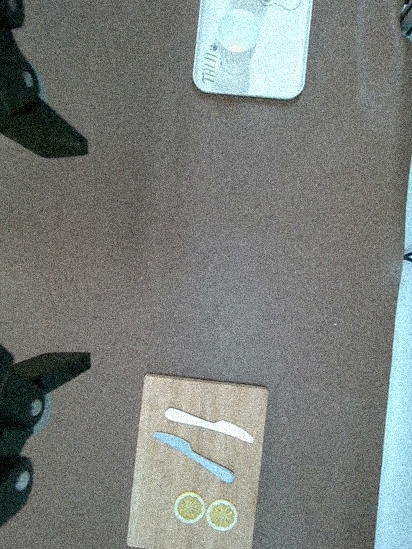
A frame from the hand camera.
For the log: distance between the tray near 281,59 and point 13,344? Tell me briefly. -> Roughly 78.0 cm.
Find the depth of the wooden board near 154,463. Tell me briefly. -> Maybe 63.3 cm.
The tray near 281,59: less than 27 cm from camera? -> no
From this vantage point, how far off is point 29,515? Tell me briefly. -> Somewhere near 65.0 cm.
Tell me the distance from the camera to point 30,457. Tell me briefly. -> 65.3 cm or so.
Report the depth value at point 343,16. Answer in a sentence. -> The depth is 65.3 cm.
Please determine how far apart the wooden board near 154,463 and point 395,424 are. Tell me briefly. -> Looks like 46.5 cm.
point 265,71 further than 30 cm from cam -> yes
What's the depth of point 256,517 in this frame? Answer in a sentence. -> The depth is 63.7 cm.
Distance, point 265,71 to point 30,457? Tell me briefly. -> Roughly 89.7 cm in a straight line.
